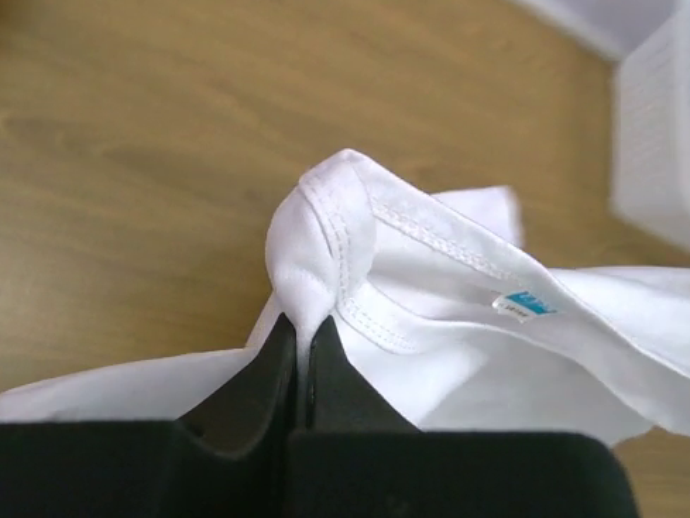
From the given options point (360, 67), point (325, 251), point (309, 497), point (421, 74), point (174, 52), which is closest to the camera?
point (309, 497)

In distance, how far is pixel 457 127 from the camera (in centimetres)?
51.2

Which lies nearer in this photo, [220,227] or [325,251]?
[325,251]

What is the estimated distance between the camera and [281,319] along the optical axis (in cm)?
14.2

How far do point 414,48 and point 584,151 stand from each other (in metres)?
0.23

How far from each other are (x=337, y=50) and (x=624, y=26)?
386 millimetres

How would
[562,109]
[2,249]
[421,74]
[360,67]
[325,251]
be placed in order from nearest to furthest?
[325,251] → [2,249] → [360,67] → [421,74] → [562,109]

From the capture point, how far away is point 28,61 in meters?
0.33

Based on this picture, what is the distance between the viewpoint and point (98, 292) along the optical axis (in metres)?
0.33

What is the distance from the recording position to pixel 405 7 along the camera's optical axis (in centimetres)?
50.5

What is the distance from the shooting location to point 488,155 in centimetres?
52.6

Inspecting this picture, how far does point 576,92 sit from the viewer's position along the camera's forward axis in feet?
2.02

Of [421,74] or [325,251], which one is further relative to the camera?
[421,74]

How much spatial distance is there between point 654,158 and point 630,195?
1.76 inches

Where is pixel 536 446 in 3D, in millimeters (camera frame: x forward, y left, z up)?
(33, -11, -11)

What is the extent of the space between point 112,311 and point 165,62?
175 mm

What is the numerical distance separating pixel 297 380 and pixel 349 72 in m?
0.40

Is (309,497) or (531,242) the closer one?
(309,497)

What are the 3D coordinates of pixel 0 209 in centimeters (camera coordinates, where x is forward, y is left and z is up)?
(31.3, 20.0, 2.9)

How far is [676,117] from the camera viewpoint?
529mm

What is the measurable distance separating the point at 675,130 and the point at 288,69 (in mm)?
372

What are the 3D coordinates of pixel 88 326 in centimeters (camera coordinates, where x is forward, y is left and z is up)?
(32.5, 15.4, -4.1)

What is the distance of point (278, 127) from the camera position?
41.6 cm
